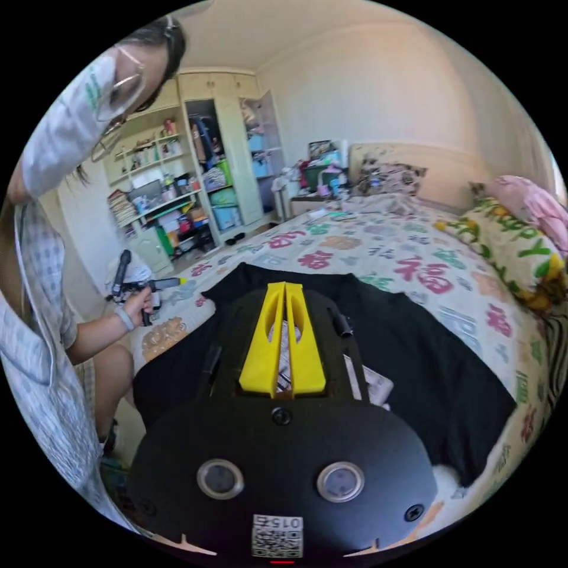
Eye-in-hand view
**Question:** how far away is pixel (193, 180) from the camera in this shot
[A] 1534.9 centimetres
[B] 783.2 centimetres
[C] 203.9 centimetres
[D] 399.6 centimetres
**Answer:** C

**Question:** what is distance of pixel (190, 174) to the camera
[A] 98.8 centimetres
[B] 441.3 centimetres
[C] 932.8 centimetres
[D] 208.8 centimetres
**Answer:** D

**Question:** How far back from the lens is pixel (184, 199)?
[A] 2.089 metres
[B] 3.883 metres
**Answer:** A

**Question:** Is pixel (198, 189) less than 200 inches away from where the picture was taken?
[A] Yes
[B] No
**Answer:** A

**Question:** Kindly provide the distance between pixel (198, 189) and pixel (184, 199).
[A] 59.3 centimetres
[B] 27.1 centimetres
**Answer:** B

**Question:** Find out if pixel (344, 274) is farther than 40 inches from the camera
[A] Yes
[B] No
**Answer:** B

